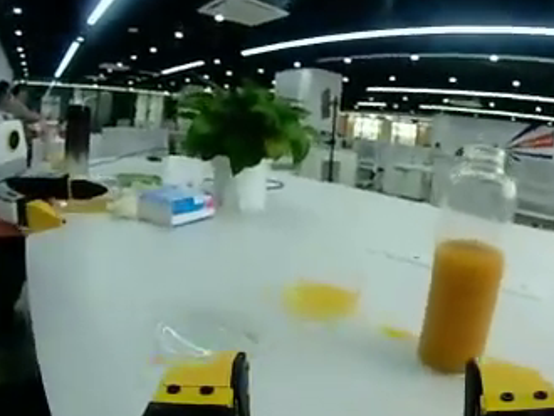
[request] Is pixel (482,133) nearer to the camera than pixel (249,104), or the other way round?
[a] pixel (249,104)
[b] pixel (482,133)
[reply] a
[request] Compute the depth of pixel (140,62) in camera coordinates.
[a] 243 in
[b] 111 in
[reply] a
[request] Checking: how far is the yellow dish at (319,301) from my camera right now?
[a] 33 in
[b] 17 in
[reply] b
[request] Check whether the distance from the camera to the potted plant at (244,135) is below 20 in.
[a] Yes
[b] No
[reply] b
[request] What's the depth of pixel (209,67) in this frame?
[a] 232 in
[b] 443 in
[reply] a
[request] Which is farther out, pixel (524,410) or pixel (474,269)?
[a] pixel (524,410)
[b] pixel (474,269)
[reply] b
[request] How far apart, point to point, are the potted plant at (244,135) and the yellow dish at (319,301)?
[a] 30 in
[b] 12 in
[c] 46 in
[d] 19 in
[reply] d
